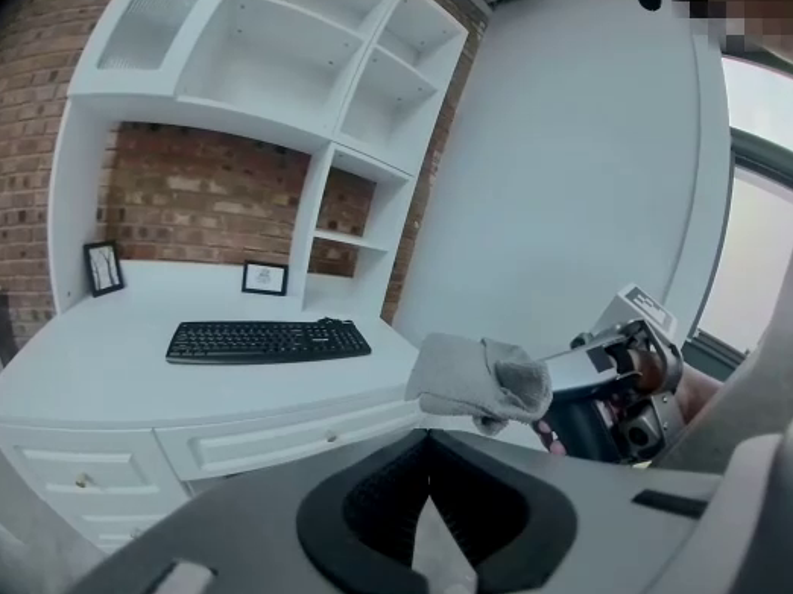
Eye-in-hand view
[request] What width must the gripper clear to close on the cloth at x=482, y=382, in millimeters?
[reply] 89 mm
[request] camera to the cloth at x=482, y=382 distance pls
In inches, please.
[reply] 5.5 in
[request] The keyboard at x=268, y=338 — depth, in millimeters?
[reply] 459 mm
